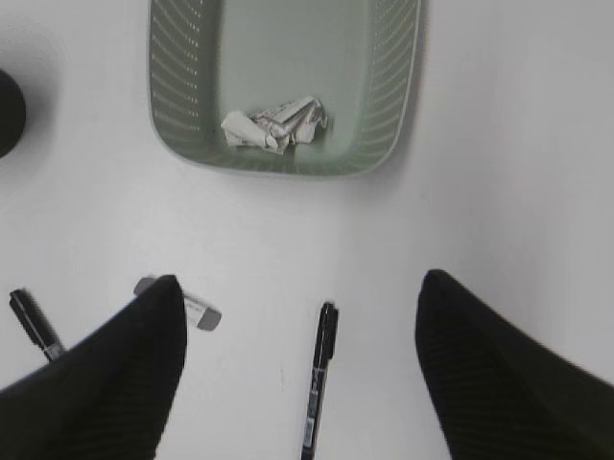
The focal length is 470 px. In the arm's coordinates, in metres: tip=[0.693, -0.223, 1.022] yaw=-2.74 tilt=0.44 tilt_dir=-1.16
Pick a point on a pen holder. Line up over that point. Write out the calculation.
Pen holder: at (11, 96)
Where the gripper would land: (300, 250)
Error right in the picture ≈ -0.201 m
Error up in the picture ≈ 0.110 m
Picture right, in the arm's axes = (cos(yaw), sin(yaw)) = (cos(-2.74), sin(-2.74)) = (-0.920, -0.391)
Picture up, in the arm's axes = (-sin(yaw), cos(yaw)) = (0.391, -0.920)
Move = error right × picture right + error up × picture up = -0.201 × (-0.920, -0.391) + 0.110 × (0.391, -0.920) = (0.228, -0.023) m
New position = tip + move = (0.693, -0.223) + (0.228, -0.023) = (0.921, -0.246) m
Distance to move = √(0.228² + (-0.023)²) = 0.229 m
Lined up to begin with (within 0.02 m)? 0.229 ≥ 0.02, so no
